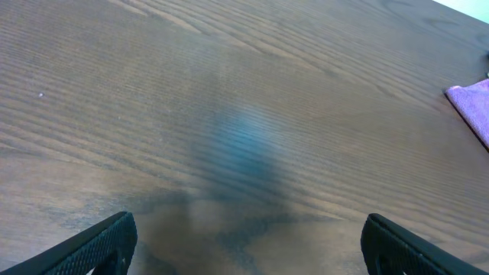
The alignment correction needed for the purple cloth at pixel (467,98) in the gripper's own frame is 32.4 cm to the right and 3.3 cm down.
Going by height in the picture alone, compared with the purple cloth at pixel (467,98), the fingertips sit lower.
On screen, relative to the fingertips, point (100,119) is higher.
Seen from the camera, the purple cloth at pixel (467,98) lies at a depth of 35.9 cm.
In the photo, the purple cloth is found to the right of the gripper.
